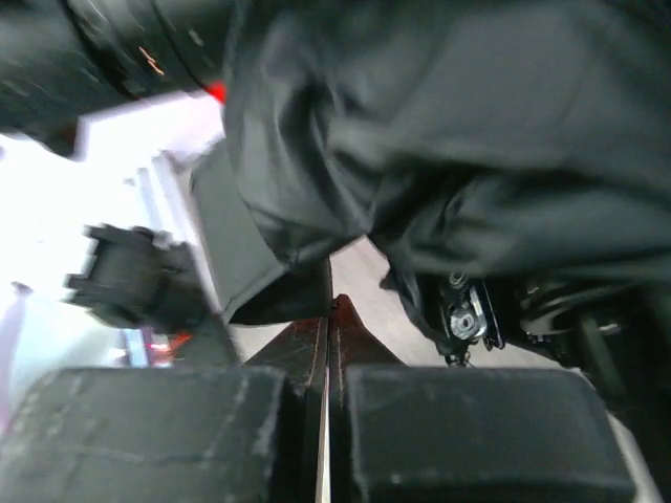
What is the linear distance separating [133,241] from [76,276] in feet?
0.189

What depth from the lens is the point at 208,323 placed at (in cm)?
43.1

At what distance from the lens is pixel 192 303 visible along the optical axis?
410 mm

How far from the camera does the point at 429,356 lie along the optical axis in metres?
0.344

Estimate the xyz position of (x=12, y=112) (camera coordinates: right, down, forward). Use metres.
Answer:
(-0.109, -0.046, 0.136)

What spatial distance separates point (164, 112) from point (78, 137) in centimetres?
50.8

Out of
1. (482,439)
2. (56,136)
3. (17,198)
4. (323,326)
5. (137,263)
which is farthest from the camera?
(17,198)

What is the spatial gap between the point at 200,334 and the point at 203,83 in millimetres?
333

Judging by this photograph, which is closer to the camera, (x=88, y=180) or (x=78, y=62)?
(x=78, y=62)

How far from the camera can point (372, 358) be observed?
85 millimetres

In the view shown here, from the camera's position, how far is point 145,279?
0.355 m

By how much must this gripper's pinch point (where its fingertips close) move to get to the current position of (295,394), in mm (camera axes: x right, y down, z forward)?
(-1, -3, -108)

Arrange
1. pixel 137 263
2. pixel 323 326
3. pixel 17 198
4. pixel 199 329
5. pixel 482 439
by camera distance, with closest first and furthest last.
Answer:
pixel 482 439 < pixel 323 326 < pixel 137 263 < pixel 199 329 < pixel 17 198

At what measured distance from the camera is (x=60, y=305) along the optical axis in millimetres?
573

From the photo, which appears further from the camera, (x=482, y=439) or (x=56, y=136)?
(x=56, y=136)

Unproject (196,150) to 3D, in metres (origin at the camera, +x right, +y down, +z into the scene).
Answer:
(-0.210, -0.151, 0.612)

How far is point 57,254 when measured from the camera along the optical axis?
2.055 ft

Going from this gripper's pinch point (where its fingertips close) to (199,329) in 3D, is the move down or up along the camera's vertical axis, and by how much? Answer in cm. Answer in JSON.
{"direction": "down", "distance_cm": 6.4}

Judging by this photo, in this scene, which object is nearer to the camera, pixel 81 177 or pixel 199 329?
pixel 199 329

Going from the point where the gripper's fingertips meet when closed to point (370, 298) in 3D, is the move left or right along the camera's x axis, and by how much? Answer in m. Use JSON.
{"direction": "right", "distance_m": 0.035}

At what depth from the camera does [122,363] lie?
475 millimetres

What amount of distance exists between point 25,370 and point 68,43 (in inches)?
23.03

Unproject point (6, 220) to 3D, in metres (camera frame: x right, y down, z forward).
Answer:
(-0.514, -0.047, 0.632)

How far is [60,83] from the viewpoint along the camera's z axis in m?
0.128

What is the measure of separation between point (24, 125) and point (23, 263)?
2.104 feet

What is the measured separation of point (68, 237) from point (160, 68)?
624mm

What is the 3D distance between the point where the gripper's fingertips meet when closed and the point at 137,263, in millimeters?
270
